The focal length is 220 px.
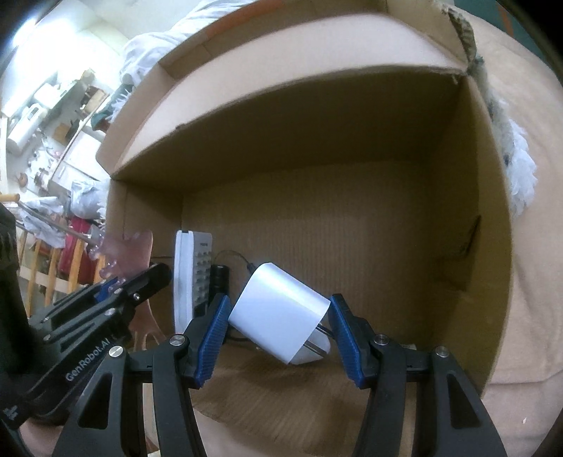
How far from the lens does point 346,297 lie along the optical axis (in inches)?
6.28

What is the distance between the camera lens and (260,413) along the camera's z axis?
10.6 cm

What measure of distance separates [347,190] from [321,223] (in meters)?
0.03

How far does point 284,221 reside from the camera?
0.611 ft

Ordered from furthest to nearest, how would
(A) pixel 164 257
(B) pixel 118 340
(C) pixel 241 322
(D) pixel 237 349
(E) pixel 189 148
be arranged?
(A) pixel 164 257
(D) pixel 237 349
(E) pixel 189 148
(C) pixel 241 322
(B) pixel 118 340

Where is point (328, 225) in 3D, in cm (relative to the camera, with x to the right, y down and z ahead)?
(3.8, -1.5, 16.9)

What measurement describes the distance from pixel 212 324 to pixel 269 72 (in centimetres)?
12.9

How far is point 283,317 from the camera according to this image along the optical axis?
0.10m

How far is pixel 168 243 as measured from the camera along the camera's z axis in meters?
0.23

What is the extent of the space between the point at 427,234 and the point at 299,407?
0.15 metres

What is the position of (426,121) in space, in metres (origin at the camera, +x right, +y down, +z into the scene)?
(0.081, -0.068, 0.086)

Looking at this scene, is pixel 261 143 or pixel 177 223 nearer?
pixel 261 143

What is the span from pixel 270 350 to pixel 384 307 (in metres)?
0.10

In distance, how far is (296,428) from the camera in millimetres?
91

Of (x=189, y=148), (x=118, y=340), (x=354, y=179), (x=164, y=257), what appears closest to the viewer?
(x=118, y=340)

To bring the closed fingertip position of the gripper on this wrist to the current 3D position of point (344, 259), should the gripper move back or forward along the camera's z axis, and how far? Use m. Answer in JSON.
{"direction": "forward", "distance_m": 0.033}

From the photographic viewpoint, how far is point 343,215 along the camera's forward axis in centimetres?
16.5

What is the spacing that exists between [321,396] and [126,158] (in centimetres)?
24.2

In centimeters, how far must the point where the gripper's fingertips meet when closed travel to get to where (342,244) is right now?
6.9

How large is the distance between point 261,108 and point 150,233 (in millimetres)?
118

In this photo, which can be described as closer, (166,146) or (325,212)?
(166,146)

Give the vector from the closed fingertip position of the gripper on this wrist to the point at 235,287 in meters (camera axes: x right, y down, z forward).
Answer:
(-0.045, 0.006, 0.076)

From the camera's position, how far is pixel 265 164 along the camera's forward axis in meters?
0.17

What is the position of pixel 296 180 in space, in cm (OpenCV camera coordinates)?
(1.4, -5.4, 18.2)

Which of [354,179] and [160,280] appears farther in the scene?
[354,179]

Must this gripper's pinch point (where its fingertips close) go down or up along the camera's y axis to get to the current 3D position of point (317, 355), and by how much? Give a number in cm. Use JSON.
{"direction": "down", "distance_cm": 5.3}

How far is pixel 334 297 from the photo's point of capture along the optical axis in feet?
0.36
